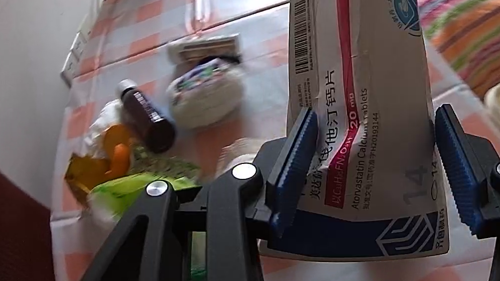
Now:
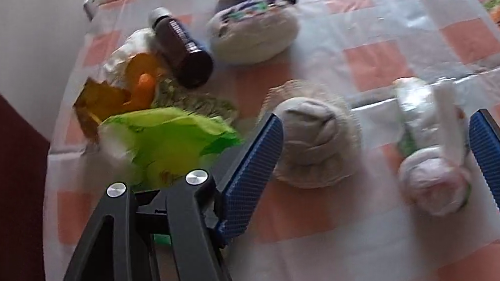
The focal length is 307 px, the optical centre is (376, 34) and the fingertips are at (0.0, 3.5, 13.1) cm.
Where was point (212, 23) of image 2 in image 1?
[169, 92]
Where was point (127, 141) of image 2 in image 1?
[113, 206]
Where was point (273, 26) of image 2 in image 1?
[218, 91]
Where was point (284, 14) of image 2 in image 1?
[228, 78]
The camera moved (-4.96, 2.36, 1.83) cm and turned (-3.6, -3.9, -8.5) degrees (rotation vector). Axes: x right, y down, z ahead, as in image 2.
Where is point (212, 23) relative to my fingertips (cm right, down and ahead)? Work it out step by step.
Same point in image 1: (169, 92)
Lens distortion: too large to triangulate
Depth by eye ≈ 26.9 cm
Right of the camera ≈ -15.9 cm
Down from the camera ≈ -1.1 cm
From the fingertips = (right, down, depth) - fingertips = (-15.9, -1.1, 26.9) - (0.0, 3.5, 13.1) = (-15.9, -4.6, 13.8) cm
Would closing now pinch that exact spot? no
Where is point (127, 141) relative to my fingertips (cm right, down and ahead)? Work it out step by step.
Same point in image 1: (113, 206)
Lens distortion: too large to triangulate
Depth by eye ≈ 16.7 cm
Right of the camera ≈ -19.1 cm
Down from the camera ≈ 8.2 cm
From the fingertips = (right, down, depth) - fingertips = (-19.1, 8.2, 16.7) - (0.0, 3.5, 13.1) = (-19.1, 4.7, 3.6) cm
Would closing now pinch that exact spot? no
